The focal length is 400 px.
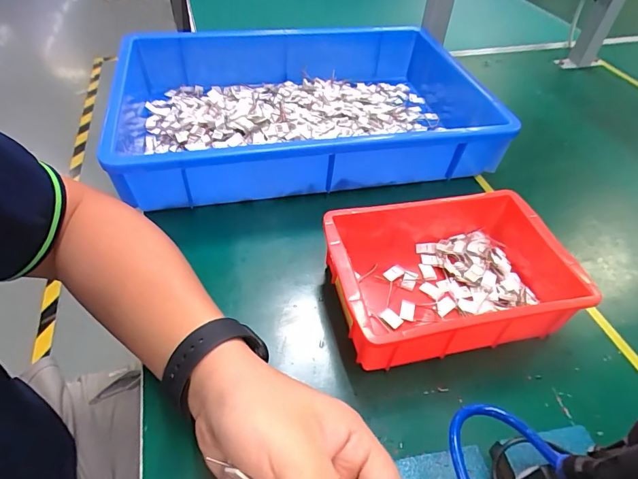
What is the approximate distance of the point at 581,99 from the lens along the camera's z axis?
0.601m

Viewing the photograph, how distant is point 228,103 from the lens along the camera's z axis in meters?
0.484

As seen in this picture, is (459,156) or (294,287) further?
(459,156)

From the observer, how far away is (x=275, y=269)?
38.1cm

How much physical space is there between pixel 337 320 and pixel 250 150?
0.566 feet

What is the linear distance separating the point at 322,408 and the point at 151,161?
0.256 m

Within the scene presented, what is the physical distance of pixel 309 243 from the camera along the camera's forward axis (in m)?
0.402

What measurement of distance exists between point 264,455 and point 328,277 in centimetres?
19.7

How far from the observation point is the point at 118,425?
46.6cm

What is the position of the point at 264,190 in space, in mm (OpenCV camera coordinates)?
(-57, -51, 418)

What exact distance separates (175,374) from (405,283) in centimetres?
21.4

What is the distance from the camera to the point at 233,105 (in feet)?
1.590

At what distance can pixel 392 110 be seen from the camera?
1.726ft

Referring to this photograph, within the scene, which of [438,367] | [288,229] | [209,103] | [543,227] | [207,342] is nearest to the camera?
[207,342]

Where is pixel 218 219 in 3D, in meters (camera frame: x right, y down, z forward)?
(-0.107, -0.021, 0.426)

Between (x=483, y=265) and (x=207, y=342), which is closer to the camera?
(x=207, y=342)

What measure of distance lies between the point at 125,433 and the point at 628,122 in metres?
0.763

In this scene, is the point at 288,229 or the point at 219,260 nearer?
the point at 219,260

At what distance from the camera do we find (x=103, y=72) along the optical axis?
1.519m

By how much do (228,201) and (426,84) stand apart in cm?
36.5

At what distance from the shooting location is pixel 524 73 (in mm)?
667

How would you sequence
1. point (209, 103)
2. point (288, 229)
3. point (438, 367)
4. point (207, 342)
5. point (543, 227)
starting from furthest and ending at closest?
point (209, 103) > point (288, 229) > point (543, 227) > point (438, 367) > point (207, 342)

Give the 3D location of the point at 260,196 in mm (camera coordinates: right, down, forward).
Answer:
(-62, -45, 425)
